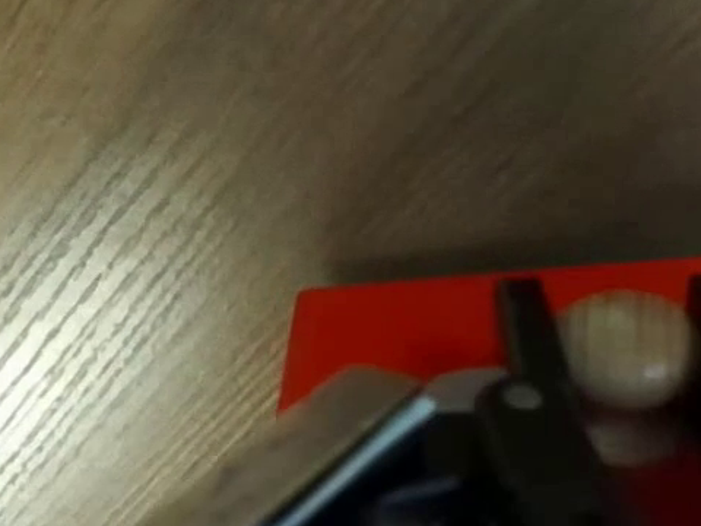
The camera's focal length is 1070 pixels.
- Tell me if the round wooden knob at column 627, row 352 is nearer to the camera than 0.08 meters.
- no
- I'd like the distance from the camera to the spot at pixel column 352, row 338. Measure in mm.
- about 183 millimeters
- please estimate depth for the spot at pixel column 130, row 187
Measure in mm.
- about 220 millimeters
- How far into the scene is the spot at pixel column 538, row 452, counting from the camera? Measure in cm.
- about 11.1 centimeters
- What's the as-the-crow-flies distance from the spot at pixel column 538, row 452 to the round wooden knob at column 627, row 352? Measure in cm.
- about 4.3 centimeters
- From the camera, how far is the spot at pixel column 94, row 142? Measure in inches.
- about 8.5 inches
